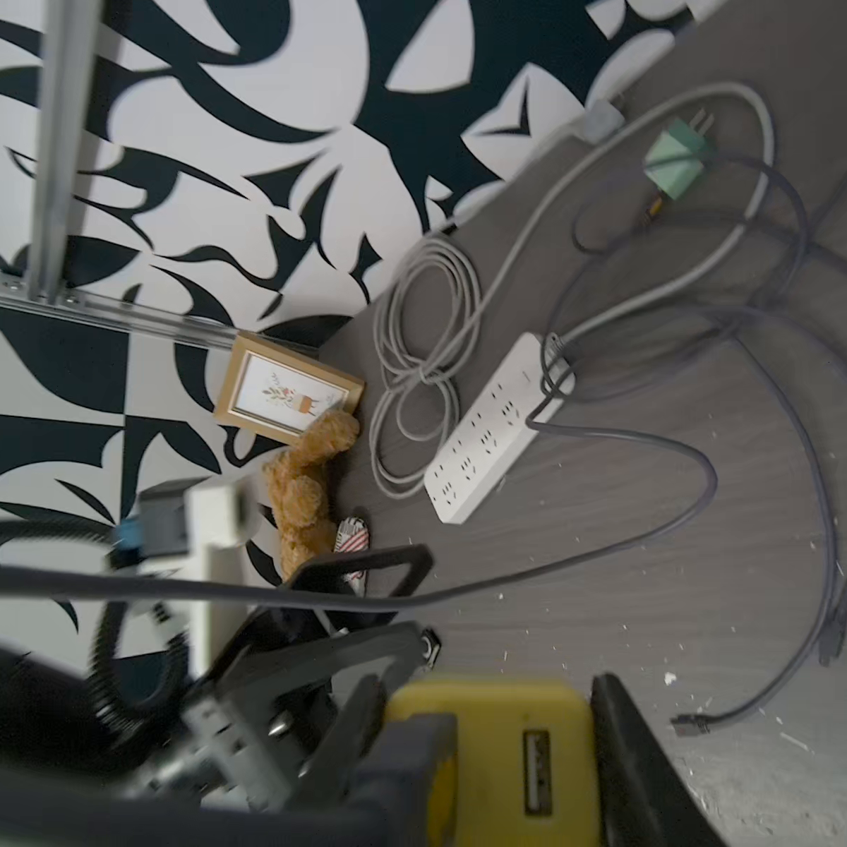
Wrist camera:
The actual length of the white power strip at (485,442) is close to 20.8 centimetres.
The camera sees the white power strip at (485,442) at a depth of 52.2 centimetres.
